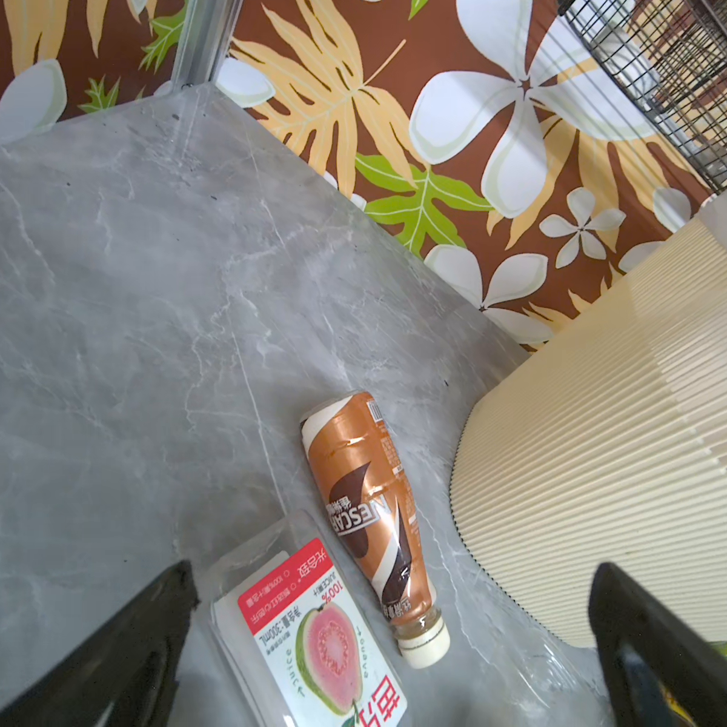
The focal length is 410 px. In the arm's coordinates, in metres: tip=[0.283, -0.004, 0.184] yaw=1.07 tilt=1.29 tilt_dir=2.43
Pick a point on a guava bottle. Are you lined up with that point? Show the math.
Guava bottle: at (314, 629)
Spot straight below the gripper: (179, 680)
Gap right in the image ≈ 0.045 m
Gap up in the image ≈ 0.018 m
Image right, in the arm's axes = (cos(yaw), sin(yaw)) = (cos(1.07), sin(1.07)) = (0.480, 0.877)
Image up, in the arm's axes = (-sin(yaw), cos(yaw)) = (-0.877, 0.480)
Move = gap right × image right + gap up × image up = 0.045 × (0.480, 0.877) + 0.018 × (-0.877, 0.480) = (0.006, 0.048) m
New position = tip + move = (0.283, -0.004) + (0.006, 0.048) = (0.289, 0.044) m
Distance to move = √(0.006² + 0.048²) = 0.048 m
Lined up (within 0.02 m)? 0.048 ≥ 0.02, so no
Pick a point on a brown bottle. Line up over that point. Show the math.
Brown bottle: at (369, 503)
Spot straight below the gripper: (179, 680)
Gap right in the image ≈ 0.073 m
Gap up in the image ≈ 0.084 m
Image right, in the arm's axes = (cos(yaw), sin(yaw)) = (cos(1.07), sin(1.07)) = (0.480, 0.877)
Image up, in the arm's axes = (-sin(yaw), cos(yaw)) = (-0.877, 0.480)
Move = gap right × image right + gap up × image up = 0.073 × (0.480, 0.877) + 0.084 × (-0.877, 0.480) = (-0.039, 0.104) m
New position = tip + move = (0.283, -0.004) + (-0.039, 0.104) = (0.244, 0.100) m
Distance to move = √((-0.039)² + 0.104²) = 0.111 m
Lined up before moving (within 0.02 m)? 0.111 ≥ 0.02, so no
